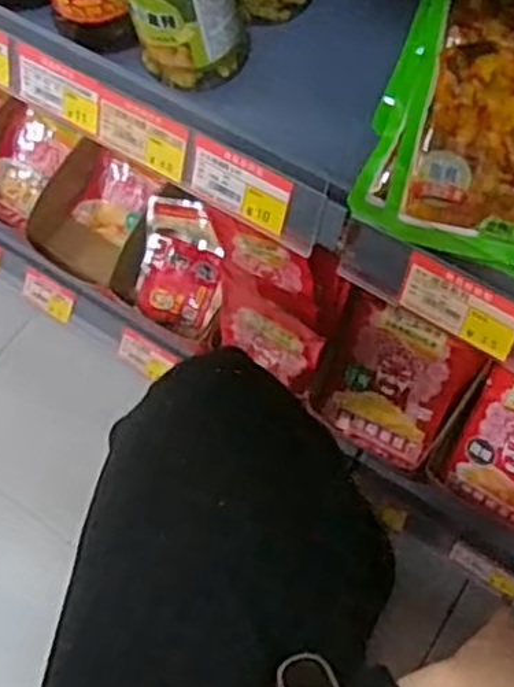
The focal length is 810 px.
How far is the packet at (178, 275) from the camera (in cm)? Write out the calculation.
Opposite edges: (191, 197), (172, 331)
True size ~ 13.5 cm
Apparent size = sqrt((191 - 172)**2 + (331 - 197)**2) = 135 px
Distance from the camera = focal length * true size / apparent size = 810 * 13.5 / 135 = 81.0 cm
